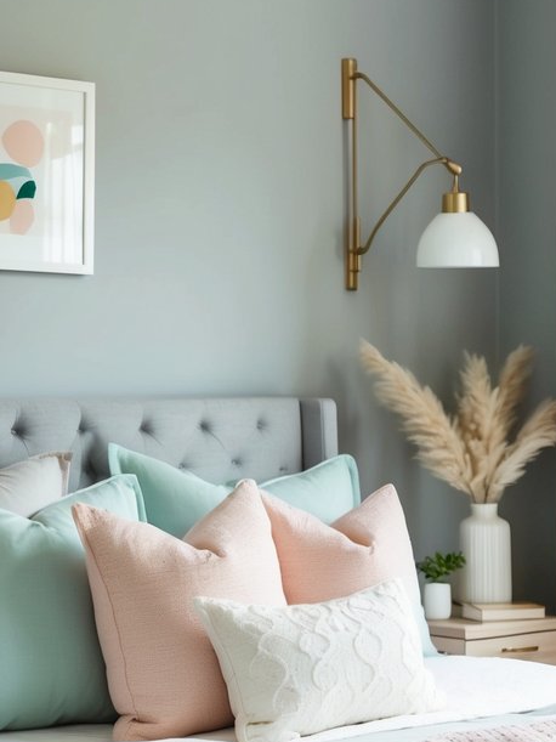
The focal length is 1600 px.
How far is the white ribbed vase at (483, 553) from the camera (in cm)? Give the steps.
Opposite edges: (485, 503), (486, 604)
Actual span: about 26.7 cm
Span in the image = sqrt((486 - 485)^2 + (604 - 503)^2) = 101 px
Distance from the camera = focal length * actual span / span in the image = 1600 * 26.7 / 101 = 423.0 cm
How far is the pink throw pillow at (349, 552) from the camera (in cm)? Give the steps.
Opposite edges: (273, 542), (411, 542)
Actual span: about 26.9 cm
Span in the image = 411 - 273 = 138 px
Distance from the camera = focal length * actual span / span in the image = 1600 * 26.9 / 138 = 311.9 cm
